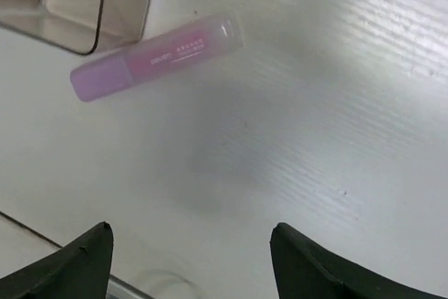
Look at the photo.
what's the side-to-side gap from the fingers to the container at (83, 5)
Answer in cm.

Left by 7.2 cm.

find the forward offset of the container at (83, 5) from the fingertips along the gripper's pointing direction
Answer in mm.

160 mm.

